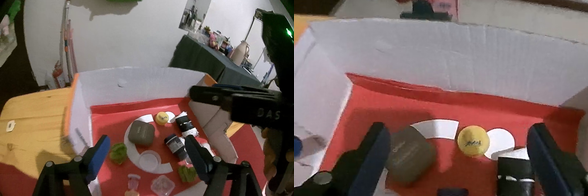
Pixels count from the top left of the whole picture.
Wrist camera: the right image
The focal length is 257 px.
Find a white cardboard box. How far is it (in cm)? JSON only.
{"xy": [459, 54], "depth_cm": 19.5}
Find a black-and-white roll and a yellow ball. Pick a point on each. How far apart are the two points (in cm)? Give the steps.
Black-and-white roll: at (515, 182), depth ~ 18.4 cm
Yellow ball: at (472, 141), depth ~ 22.5 cm
Offset across the image ~ 4.0 cm
Depth offset = 22.5 - 18.4 = 4.1 cm
Total distance = sqrt(offset across the image**2 + depth offset**2) = sqrt(4.0**2 + 4.1**2) = 5.7 cm
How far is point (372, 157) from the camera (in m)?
0.089
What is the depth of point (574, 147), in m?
0.205
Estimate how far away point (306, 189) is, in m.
0.067
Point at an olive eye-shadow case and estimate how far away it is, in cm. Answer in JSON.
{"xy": [411, 156], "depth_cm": 21.1}
